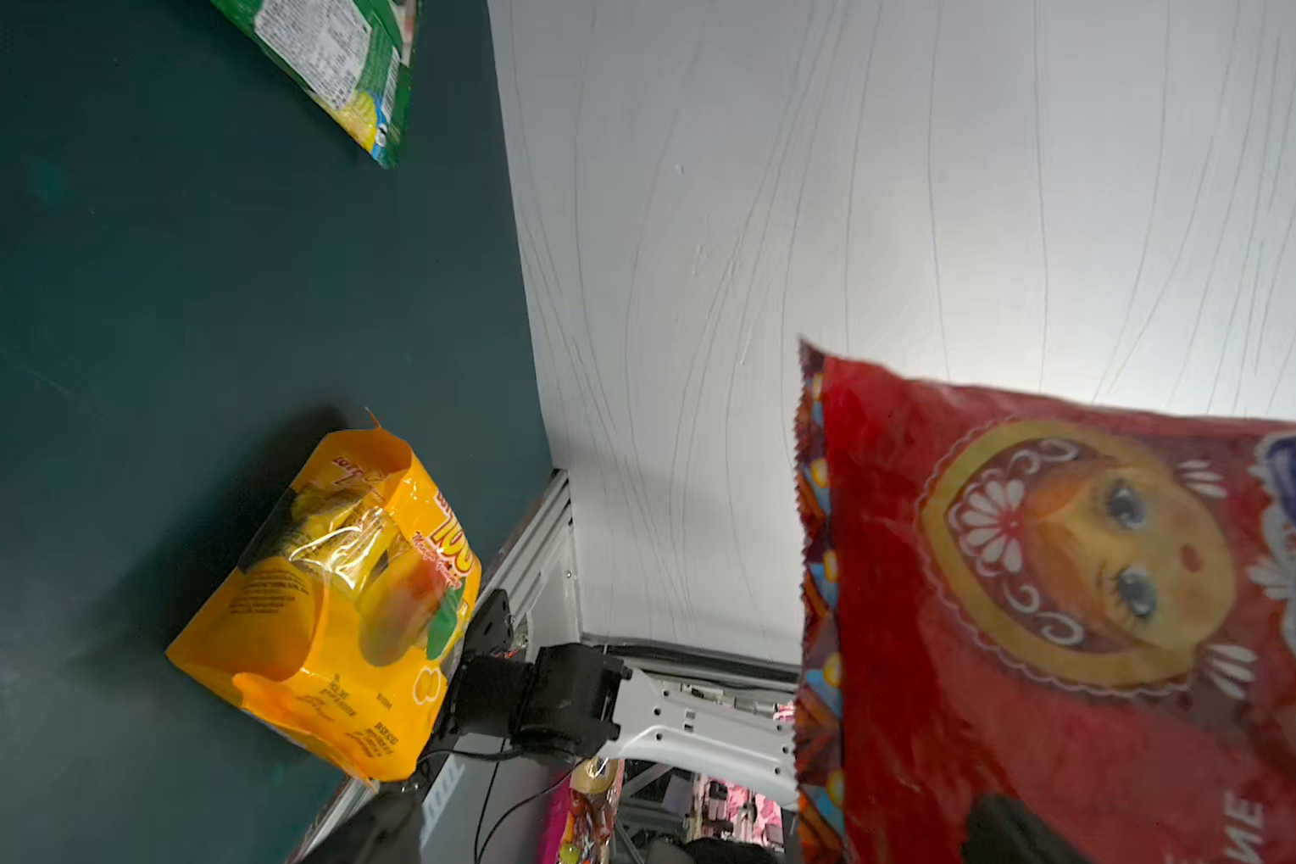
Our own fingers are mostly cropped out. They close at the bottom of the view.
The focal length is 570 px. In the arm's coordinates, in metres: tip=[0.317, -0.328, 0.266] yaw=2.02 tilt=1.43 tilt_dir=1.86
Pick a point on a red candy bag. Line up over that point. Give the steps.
Red candy bag: pixel (1226, 768)
Spot straight below the gripper: left of the picture
Gap right in the picture: about 0.030 m
Gap up in the picture: about -0.013 m
Picture right, in the arm's axes = (cos(yaw), sin(yaw)) = (cos(2.02), sin(2.02)) = (-0.434, 0.901)
Picture up, in the arm's axes = (-sin(yaw), cos(yaw)) = (-0.901, -0.434)
Move = gap right * picture right + gap up * picture up = 0.030 * (-0.434, 0.901) + (-0.013) * (-0.901, -0.434) = (-0.001, 0.033) m
New position = tip + move = (0.317, -0.328) + (-0.001, 0.033) = (0.316, -0.295) m
Length of the move = sqrt((-0.001)^2 + 0.033^2) = 0.033 m
Lined up to begin with (within 0.02 m)? 0.033 >= 0.02, so no
